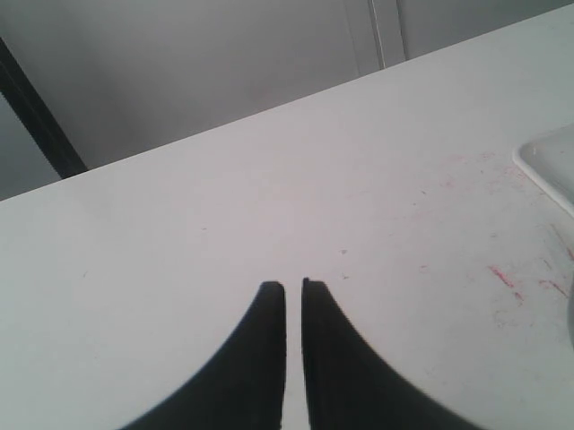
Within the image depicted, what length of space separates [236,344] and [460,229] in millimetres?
333

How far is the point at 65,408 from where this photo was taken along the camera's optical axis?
0.36 metres

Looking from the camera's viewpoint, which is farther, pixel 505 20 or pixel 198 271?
pixel 505 20

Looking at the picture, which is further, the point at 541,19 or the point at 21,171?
the point at 21,171

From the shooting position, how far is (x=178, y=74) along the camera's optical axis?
0.82 m

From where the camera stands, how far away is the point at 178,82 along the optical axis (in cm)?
83.7

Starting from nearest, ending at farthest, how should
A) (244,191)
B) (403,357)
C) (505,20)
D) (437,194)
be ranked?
(403,357), (437,194), (244,191), (505,20)

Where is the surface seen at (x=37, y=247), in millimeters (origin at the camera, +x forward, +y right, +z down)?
(529, -295, 62)

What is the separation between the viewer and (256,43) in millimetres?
799

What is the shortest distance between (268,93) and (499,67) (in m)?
0.45

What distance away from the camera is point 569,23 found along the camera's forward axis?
54.6 centimetres

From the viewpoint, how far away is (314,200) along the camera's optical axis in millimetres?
452

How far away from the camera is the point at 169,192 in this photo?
0.54 m

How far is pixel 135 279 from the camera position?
44.4cm

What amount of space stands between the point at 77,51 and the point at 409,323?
0.72 metres

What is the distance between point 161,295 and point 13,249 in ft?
0.81

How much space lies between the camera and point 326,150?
20.16 inches

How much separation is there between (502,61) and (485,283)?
0.32 m

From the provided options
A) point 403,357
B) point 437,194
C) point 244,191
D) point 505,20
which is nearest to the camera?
point 403,357

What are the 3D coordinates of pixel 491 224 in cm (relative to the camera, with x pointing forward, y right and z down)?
(37.0, 17.2, 2.4)

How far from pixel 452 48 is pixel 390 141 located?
0.19 metres

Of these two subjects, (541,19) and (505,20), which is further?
(505,20)

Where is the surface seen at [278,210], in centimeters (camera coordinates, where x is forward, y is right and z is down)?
(45.6, -0.7, 1.6)
